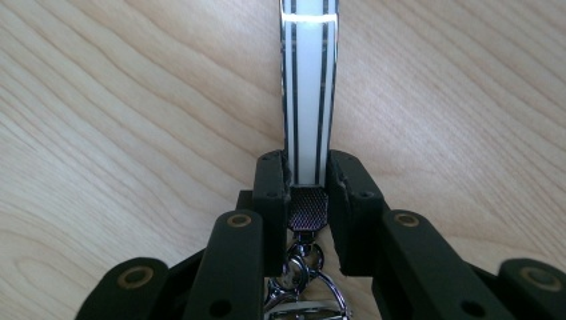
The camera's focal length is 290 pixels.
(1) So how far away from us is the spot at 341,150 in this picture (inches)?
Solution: 4.2 inches
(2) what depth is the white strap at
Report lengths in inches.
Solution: 3.1 inches
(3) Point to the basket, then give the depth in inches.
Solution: Not in this picture
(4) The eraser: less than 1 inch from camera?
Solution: No eraser visible
